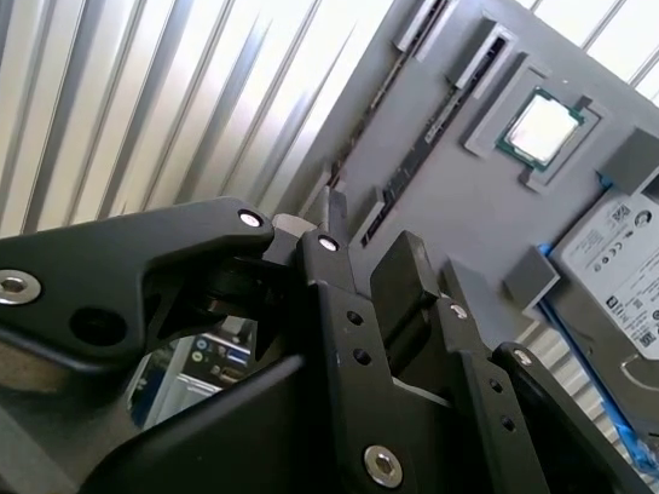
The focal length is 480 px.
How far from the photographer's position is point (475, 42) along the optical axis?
0.792 feet

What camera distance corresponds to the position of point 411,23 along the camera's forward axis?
0.228 metres

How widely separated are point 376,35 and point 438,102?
5.0 centimetres

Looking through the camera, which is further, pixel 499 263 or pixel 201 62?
pixel 499 263

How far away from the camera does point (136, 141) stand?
28.8cm

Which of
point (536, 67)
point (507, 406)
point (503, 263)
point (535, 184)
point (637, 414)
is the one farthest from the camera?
point (503, 263)

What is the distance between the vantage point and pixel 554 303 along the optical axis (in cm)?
29.0

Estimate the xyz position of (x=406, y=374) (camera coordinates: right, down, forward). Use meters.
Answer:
(0.019, 0.032, 0.118)

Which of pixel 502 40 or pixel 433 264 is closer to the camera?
pixel 502 40

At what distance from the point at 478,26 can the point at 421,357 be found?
7.99 inches

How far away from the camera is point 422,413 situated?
0.084 m

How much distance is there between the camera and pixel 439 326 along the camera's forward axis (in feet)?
0.375

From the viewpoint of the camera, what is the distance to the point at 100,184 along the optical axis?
30.2 cm

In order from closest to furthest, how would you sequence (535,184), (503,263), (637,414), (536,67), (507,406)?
1. (507,406)
2. (637,414)
3. (536,67)
4. (535,184)
5. (503,263)

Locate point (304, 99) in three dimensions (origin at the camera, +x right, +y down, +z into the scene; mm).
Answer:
(-14, -84, 274)

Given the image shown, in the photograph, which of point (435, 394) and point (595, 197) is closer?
point (435, 394)

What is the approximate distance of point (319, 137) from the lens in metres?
0.283

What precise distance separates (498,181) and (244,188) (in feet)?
0.518

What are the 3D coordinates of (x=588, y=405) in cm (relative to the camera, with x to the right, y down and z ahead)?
(22.3, 13.6, 40.1)

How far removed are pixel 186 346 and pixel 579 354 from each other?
245mm

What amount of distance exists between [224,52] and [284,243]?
185mm

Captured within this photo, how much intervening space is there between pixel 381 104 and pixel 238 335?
19.9cm

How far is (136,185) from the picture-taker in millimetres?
302
